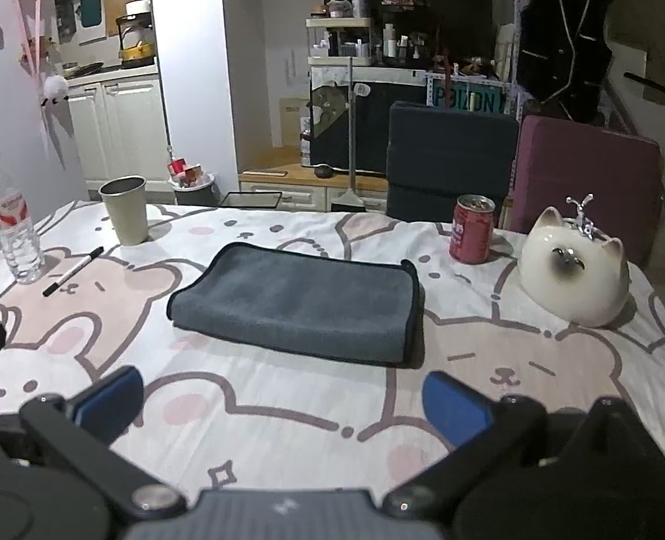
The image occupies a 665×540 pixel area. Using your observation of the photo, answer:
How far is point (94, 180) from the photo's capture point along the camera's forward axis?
263.9 centimetres

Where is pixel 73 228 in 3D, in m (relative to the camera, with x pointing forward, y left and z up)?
(0.749, 0.511, 0.086)

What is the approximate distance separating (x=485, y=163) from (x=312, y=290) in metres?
0.86

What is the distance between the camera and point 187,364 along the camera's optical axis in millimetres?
458

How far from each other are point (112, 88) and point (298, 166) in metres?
1.26

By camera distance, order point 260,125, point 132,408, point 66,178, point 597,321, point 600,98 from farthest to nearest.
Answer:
point 260,125 > point 600,98 > point 66,178 > point 597,321 > point 132,408

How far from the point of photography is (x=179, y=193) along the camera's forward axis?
223.2 cm

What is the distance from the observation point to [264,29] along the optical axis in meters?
2.37

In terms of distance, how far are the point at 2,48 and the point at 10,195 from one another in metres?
0.71

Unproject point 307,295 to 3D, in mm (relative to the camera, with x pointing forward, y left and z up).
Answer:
(559, 32, -32)

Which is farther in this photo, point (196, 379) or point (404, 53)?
point (404, 53)

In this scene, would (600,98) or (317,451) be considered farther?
(600,98)

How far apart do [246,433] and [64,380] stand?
0.23 m

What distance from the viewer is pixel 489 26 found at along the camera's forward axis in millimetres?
2011

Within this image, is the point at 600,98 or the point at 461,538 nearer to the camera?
the point at 461,538

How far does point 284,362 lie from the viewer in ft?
1.53

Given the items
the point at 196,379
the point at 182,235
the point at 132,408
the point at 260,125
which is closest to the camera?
the point at 132,408

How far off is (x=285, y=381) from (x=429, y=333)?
0.18 m

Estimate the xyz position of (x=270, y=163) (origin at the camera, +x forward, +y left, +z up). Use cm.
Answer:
(251.7, 36.2, 63.4)

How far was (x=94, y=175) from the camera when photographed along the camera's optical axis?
8.585 ft

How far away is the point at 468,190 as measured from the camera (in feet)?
4.13

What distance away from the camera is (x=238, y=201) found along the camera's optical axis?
2.23 meters

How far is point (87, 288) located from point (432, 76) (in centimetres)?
183.8
